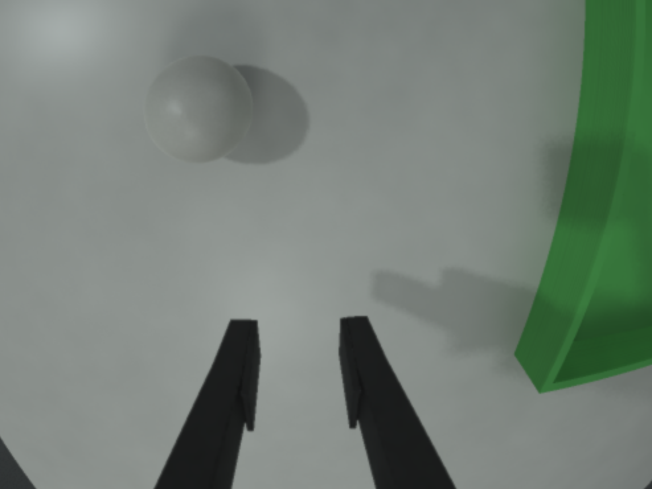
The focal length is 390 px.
Operator: Relative to the camera, is point <45, 220> farther off than point <199, 103>?
Robot: Yes
Operator: depth of point <40, 413>
I need it in cm.
Robot: Around 22.2 cm
Operator: Identify whichever of point <126, 89> and point <438, 349> lies farther from the camera.
Robot: Point <438, 349>
Operator: I'd like the distance from the camera to point <199, 131>. I need it in cm.
Robot: Around 11.4 cm
Operator: Distance between point <199, 103> and point <45, 220> please
I need it in cm.
Robot: Around 11.8 cm
Operator: Work out how far point <148, 118> is from the camera's viewpoint. I need it in cm.
Robot: Around 11.5 cm
